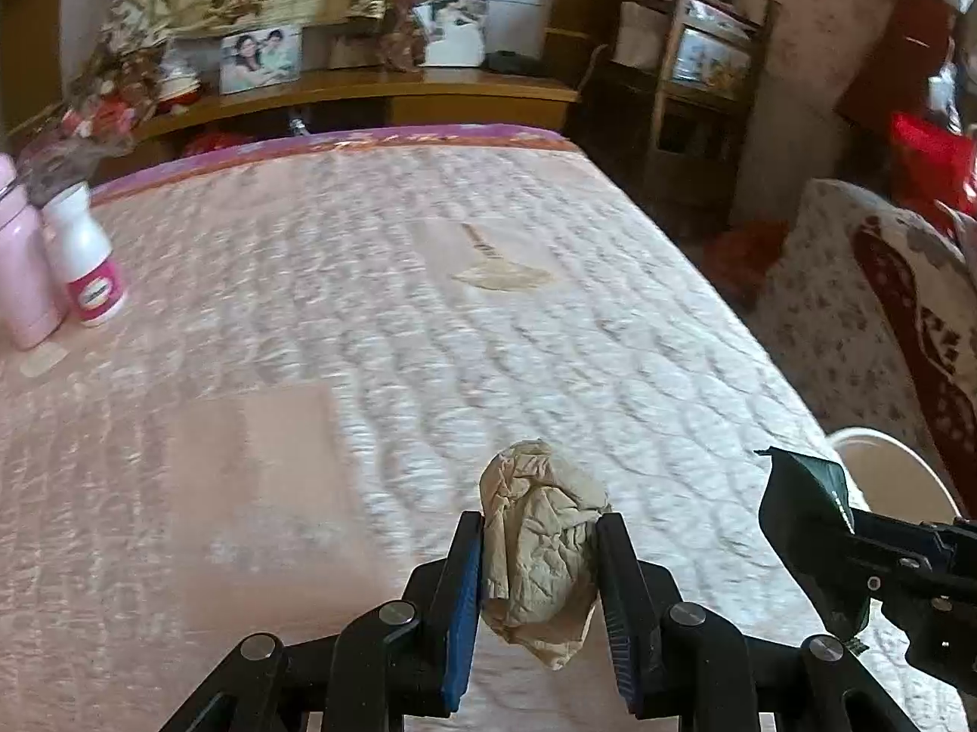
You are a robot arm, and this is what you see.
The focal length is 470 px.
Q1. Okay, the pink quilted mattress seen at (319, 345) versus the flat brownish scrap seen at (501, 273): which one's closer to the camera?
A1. the pink quilted mattress

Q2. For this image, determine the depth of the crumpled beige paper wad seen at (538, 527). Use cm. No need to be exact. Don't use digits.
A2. eleven centimetres

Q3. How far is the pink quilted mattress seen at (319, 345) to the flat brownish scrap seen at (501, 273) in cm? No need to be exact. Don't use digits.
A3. fourteen centimetres

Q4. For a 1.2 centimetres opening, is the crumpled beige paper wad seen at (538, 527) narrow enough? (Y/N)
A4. N

